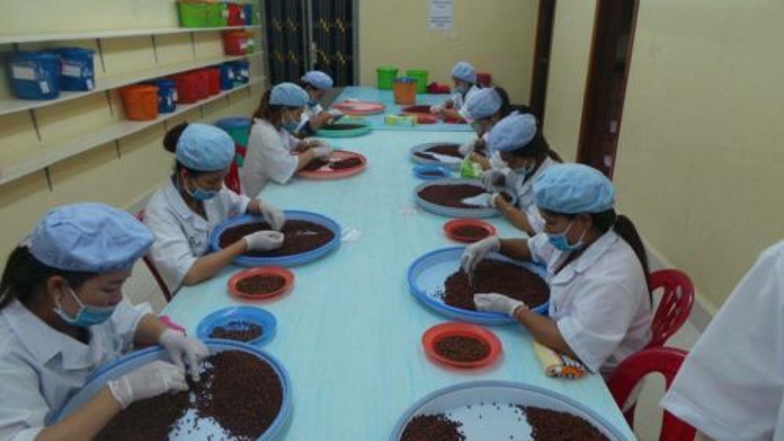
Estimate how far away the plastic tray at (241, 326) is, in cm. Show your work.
Endpoints: (200, 320), (276, 330)
Actual size ~ 21.4 cm
Size in the image = sqrt((276 - 200)**2 + (330 - 320)**2) = 77 px
Focal length ~ 500 px
Depth = focal length * actual size / size in the image = 500 * 21.4 / 77 = 139.0 cm
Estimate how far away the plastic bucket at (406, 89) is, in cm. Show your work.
Endpoints: (404, 76), (404, 105)
Actual size ~ 27.8 cm
Size in the image = 105 - 76 = 29 px
Depth = focal length * actual size / size in the image = 500 * 27.8 / 29 = 479.3 cm
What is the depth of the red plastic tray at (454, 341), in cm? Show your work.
Endpoints: (421, 342), (502, 349)
Actual size ~ 21.6 cm
Size in the image = sqrt((502 - 421)**2 + (349 - 342)**2) = 81 px
Depth = focal length * actual size / size in the image = 500 * 21.6 / 81 = 133.3 cm
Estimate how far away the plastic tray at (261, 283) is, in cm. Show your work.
Endpoints: (227, 283), (294, 283)
Actual size ~ 21.4 cm
Size in the image = 294 - 227 = 67 px
Depth = focal length * actual size / size in the image = 500 * 21.4 / 67 = 159.7 cm
